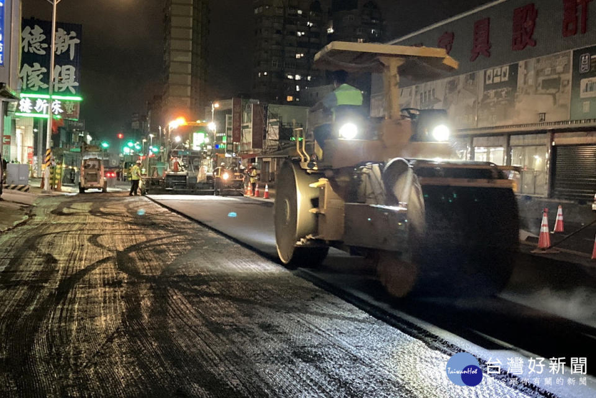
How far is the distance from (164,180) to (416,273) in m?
30.1

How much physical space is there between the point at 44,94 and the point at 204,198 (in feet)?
40.2

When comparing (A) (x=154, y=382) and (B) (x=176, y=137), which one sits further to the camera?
(B) (x=176, y=137)

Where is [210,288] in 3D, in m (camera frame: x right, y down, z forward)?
(-1.20, 1.22, 8.30)

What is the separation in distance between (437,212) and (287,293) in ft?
8.06

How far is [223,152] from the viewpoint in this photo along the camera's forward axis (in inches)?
1574

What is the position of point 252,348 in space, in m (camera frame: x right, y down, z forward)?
(-0.41, 1.37, 5.58)

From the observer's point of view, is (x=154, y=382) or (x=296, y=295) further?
(x=296, y=295)

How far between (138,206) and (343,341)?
1901cm

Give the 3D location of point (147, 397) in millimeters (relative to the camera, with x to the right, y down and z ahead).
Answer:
(-1081, 1420, 4371)

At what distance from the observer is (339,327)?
638cm

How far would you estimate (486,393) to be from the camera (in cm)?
458

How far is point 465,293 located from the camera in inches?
290

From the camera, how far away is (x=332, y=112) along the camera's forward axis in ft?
28.3

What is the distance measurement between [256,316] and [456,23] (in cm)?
2896

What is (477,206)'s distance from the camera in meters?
6.77

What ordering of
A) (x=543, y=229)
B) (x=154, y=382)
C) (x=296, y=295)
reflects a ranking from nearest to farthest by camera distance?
1. (x=154, y=382)
2. (x=296, y=295)
3. (x=543, y=229)

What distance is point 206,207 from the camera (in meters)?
23.4

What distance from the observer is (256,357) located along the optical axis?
5.32 m

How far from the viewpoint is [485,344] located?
579 cm

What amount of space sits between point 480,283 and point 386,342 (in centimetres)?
187

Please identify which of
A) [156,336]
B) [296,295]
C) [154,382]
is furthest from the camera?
[296,295]

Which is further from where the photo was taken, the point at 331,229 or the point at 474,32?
the point at 474,32
